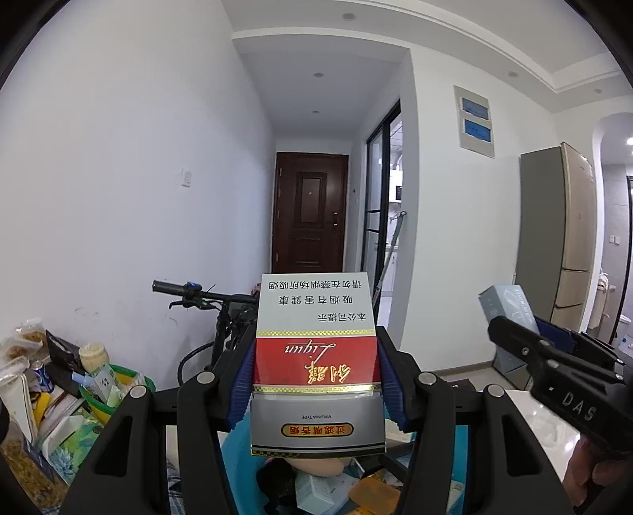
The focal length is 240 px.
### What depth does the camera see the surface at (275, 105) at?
Around 2406 millimetres.

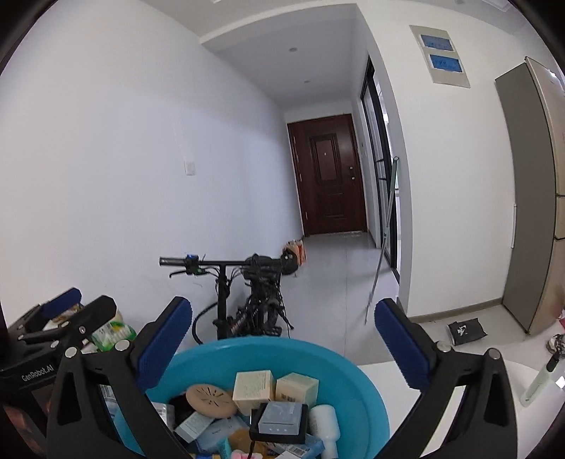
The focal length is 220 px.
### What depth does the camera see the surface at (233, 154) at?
Around 1721 millimetres.

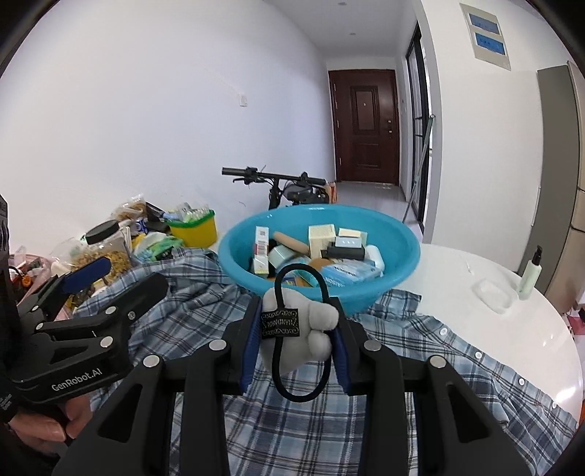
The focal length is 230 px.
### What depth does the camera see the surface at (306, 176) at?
Around 1014 millimetres.

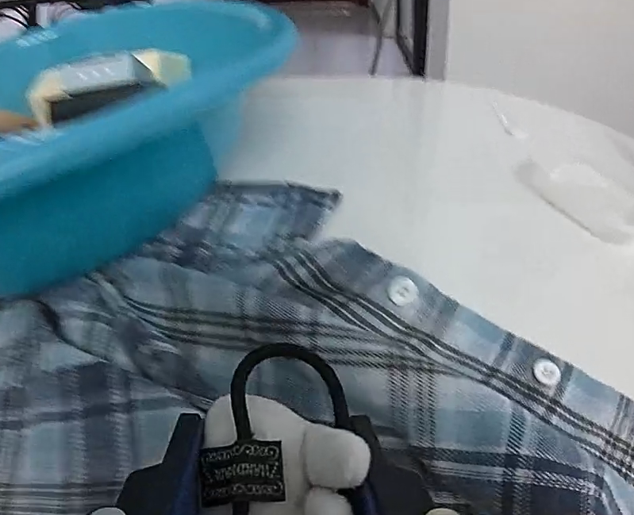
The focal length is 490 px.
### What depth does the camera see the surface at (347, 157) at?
Around 329 millimetres.

